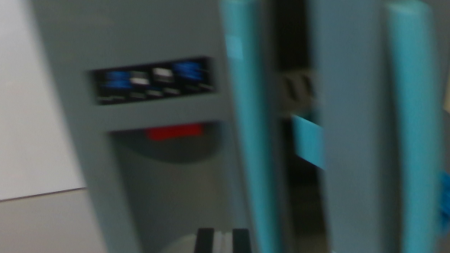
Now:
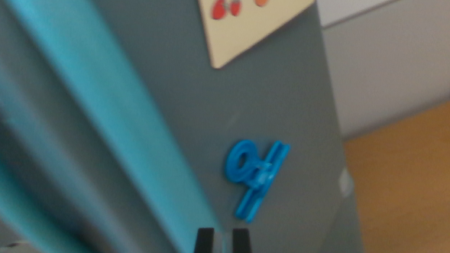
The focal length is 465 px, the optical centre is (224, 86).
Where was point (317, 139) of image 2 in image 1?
out of view
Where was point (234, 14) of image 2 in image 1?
out of view
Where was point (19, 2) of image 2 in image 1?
[399, 38]
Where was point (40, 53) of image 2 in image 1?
[391, 69]
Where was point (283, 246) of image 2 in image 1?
out of view
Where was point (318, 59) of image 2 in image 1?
out of view
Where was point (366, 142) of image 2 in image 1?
out of view
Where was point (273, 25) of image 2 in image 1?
out of view
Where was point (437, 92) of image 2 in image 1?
out of view
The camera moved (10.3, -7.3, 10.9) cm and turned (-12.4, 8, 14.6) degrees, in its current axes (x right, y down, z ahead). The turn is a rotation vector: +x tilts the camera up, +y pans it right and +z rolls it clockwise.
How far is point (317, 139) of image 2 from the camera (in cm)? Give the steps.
In image 1: out of view, so can't triangulate
Depth by eye: about 32.0 cm
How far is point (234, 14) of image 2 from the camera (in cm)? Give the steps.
In image 1: out of view, so can't triangulate
Depth by eye: about 22.4 cm
